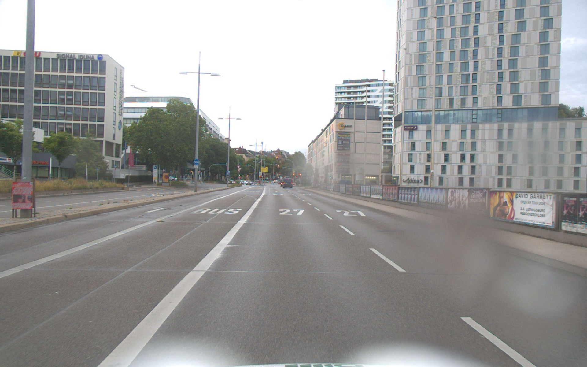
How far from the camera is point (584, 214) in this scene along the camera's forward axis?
1154 centimetres

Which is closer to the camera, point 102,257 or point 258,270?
point 258,270

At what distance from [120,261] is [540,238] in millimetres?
10079

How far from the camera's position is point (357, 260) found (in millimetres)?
9619

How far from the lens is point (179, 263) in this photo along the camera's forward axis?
29.8 ft

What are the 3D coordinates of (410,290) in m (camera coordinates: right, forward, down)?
(1.61, 7.11, 1.50)

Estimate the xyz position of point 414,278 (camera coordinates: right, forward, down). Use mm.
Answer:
(1866, 7944, 1504)

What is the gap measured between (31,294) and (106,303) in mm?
1262

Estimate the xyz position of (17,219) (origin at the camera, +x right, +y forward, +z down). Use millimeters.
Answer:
(-9040, 15912, 1187)

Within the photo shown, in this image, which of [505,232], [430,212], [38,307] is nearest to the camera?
[38,307]

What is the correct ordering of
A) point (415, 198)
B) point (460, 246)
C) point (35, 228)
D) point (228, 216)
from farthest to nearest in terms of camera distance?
point (415, 198), point (228, 216), point (35, 228), point (460, 246)

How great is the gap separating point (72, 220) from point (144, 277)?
11.5 m

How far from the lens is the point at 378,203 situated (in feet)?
101

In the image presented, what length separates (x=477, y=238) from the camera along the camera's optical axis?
1350 centimetres

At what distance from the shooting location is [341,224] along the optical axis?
17618 millimetres

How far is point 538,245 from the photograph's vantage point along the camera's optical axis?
36.8 ft

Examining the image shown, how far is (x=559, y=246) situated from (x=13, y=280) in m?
10.8

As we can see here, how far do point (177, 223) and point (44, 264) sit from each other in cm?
837

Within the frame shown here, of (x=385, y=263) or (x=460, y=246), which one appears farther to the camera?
(x=460, y=246)

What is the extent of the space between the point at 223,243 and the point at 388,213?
45.0ft

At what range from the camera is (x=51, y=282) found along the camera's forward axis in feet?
24.1

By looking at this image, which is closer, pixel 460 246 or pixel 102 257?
pixel 102 257

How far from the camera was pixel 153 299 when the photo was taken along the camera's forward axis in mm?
6424
